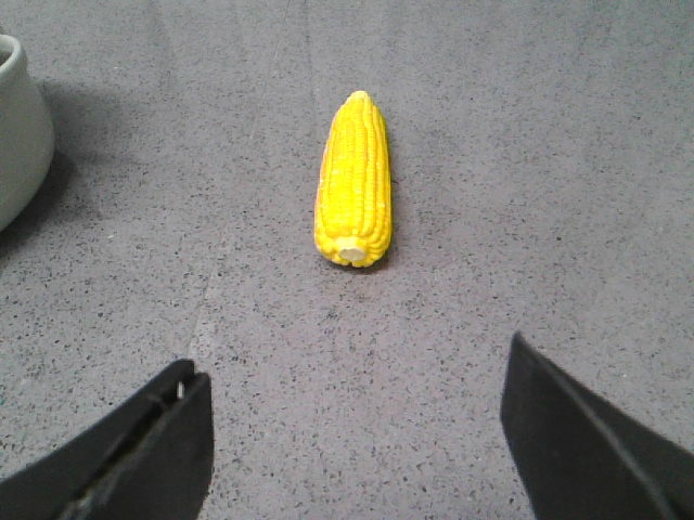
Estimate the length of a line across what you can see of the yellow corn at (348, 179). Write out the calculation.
Actual size ~ 4.8 cm
Edges: (320, 179), (389, 179)
Size in the image = 389 - 320 = 69 px
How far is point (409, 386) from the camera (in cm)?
30.3
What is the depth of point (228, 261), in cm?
36.7
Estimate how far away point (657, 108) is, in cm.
47.9
